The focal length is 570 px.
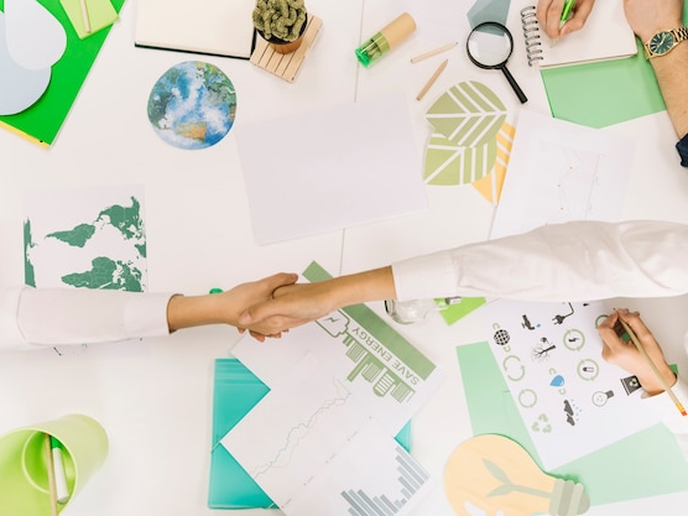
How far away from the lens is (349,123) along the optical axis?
1106mm

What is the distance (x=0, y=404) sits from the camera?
3.41 ft

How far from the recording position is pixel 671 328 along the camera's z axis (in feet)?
3.55

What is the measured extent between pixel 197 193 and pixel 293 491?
0.57 m

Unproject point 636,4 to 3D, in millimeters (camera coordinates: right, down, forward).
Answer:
(570, -494, 1119)

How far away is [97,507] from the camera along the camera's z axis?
1025mm

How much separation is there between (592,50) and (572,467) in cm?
79

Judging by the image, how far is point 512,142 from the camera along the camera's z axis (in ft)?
3.64

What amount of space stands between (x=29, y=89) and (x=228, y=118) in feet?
1.26

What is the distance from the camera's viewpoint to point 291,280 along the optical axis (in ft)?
3.43

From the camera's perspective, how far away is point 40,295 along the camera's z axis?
983mm

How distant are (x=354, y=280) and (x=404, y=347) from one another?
0.17 m

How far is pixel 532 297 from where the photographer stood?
0.98 meters

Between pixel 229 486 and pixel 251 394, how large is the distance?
17 cm

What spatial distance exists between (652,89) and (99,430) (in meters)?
1.21

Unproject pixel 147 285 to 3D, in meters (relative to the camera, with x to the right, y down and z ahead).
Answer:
(-0.37, 0.05, 1.07)

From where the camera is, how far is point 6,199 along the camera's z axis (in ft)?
3.56

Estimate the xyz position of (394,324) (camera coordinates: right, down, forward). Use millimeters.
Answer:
(93, 124, 1068)
